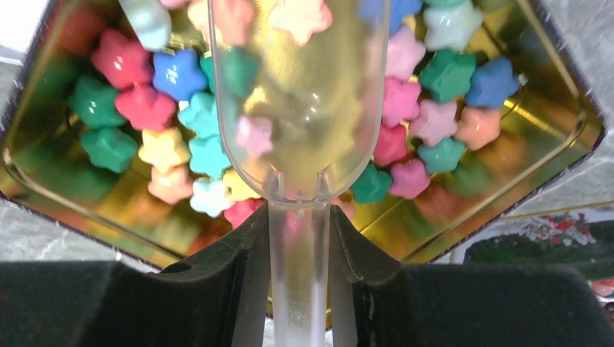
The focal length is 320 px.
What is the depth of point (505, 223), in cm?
21.1
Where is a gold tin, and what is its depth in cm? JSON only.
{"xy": [96, 200], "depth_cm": 13.7}
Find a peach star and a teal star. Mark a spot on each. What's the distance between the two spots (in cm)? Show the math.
Peach star: pixel (478, 131), depth ≈ 15.7 cm
Teal star: pixel (440, 155), depth ≈ 16.3 cm
Gap in the image plane ≈ 2.1 cm
Depth gap = 16.3 - 15.7 = 0.6 cm
Total distance = sqrt(gap in the image plane^2 + depth gap^2) = sqrt(2.1^2 + 0.6^2) = 2.2 cm
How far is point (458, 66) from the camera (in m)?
0.134
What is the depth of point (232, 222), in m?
0.173
